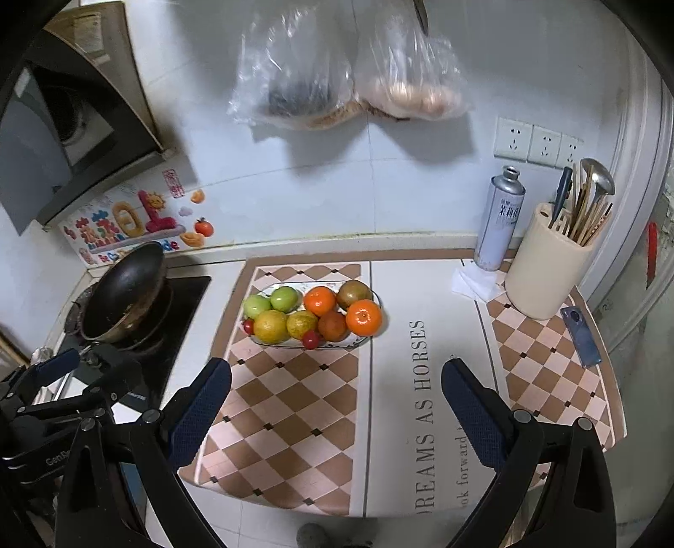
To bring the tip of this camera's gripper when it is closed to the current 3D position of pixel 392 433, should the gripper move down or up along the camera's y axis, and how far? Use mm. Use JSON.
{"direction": "down", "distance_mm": 191}

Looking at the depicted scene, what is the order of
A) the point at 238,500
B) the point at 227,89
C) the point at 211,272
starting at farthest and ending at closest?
the point at 211,272
the point at 227,89
the point at 238,500

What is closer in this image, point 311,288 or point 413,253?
point 311,288

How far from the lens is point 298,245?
63.8 cm

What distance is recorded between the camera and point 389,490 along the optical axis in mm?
288

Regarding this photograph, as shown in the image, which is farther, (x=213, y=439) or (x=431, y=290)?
(x=431, y=290)

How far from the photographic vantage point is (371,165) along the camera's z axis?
480 mm

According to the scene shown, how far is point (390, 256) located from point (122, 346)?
0.682 meters

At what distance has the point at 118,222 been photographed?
23.62 inches

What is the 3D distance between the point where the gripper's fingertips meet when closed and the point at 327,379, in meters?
0.325

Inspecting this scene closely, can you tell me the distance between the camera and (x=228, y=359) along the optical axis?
18.80 inches

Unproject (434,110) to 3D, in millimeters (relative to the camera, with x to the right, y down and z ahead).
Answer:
(144, -255, 294)

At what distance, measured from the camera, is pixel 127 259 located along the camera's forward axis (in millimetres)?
565

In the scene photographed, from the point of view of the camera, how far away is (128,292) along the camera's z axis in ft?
1.842

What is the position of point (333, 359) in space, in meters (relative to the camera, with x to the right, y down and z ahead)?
(-0.003, 0.131, 0.455)

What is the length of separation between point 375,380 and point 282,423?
6.87 inches

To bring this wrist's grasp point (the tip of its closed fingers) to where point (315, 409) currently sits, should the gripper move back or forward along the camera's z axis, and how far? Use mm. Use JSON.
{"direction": "forward", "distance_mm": 266}

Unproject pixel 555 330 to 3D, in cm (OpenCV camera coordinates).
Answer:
(47.3, 9.4, 40.2)

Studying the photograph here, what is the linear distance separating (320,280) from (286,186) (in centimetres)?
22.6

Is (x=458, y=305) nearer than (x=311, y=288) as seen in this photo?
Yes

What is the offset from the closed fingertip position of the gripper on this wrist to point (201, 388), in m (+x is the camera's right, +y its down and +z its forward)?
(-0.052, 0.003, -0.045)

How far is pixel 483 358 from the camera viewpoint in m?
0.405

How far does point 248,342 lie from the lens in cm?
50.1

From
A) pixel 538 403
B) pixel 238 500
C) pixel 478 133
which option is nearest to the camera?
pixel 238 500

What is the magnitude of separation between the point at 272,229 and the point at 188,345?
0.342 meters

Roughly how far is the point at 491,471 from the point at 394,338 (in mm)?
304

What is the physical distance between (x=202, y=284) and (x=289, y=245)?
0.854 ft
